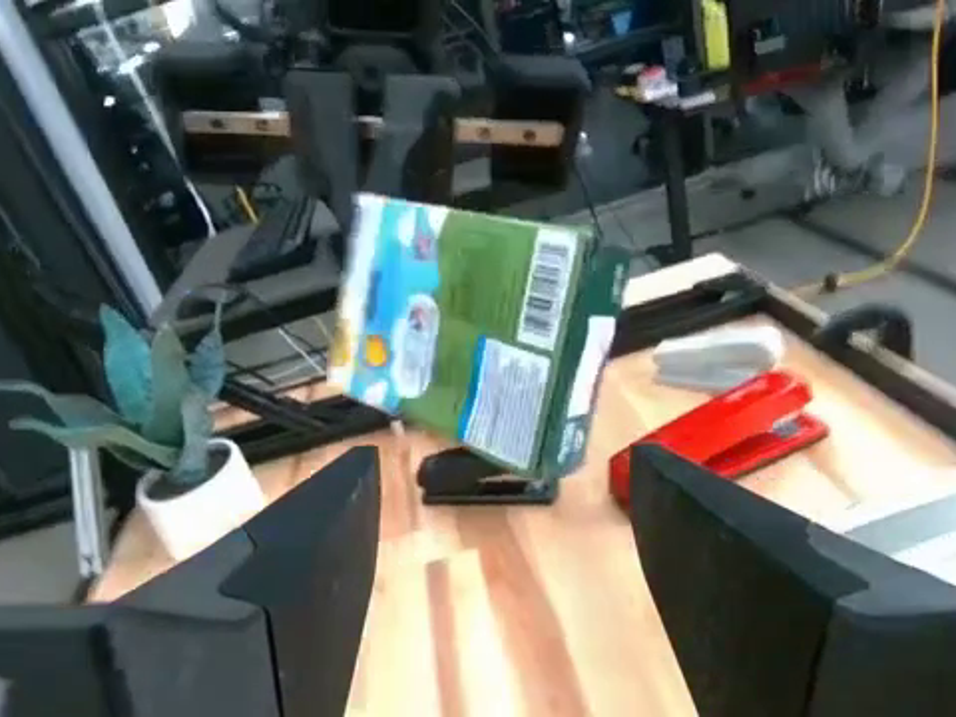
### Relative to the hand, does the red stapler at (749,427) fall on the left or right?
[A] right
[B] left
[A]

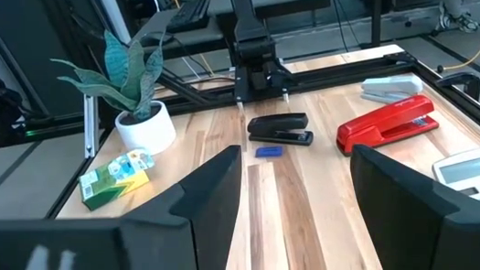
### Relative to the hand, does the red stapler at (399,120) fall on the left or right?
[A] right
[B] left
[A]

